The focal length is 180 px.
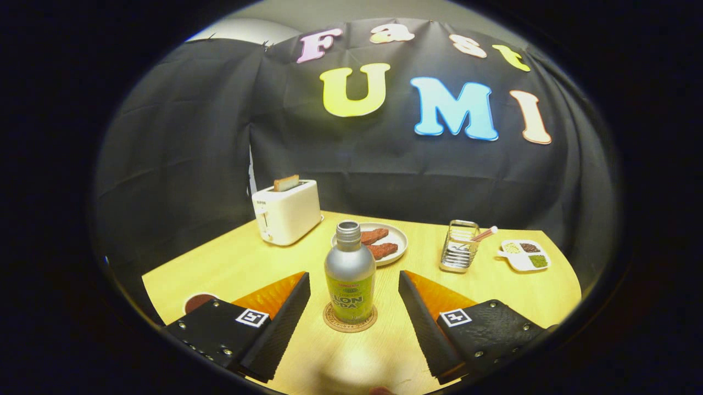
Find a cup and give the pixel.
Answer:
[199,300]

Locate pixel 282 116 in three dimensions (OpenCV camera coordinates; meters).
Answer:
(-0.398, -0.548, 0.804)

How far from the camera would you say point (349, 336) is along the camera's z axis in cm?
20.4

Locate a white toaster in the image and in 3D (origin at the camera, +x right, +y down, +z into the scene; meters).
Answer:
[287,210], at (-0.190, 0.019, 0.475)

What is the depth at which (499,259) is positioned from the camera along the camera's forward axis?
321 mm

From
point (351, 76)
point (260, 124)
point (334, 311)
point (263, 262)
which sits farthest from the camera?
point (260, 124)

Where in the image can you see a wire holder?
(458, 246)

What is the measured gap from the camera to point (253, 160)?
97.7 cm

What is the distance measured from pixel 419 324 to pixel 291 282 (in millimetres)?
96

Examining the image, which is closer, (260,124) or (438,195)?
(438,195)

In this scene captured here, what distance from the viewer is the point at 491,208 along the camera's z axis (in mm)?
541

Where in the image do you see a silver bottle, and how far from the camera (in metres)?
(350, 274), 0.176 metres

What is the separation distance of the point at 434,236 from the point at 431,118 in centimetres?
47.6

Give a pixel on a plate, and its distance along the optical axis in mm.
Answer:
[402, 249], 412 mm

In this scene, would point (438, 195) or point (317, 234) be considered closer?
point (317, 234)

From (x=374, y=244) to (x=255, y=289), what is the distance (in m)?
0.322

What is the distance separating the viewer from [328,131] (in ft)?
2.396

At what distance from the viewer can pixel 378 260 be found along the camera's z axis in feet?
1.247

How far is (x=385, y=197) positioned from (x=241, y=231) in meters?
0.591

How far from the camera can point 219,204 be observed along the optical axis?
0.810 metres

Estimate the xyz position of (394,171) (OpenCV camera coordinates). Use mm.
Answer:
(149, -145, 667)

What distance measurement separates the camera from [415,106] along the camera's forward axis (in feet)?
1.813

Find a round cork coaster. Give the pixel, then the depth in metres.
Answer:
(350, 328), 0.220 metres
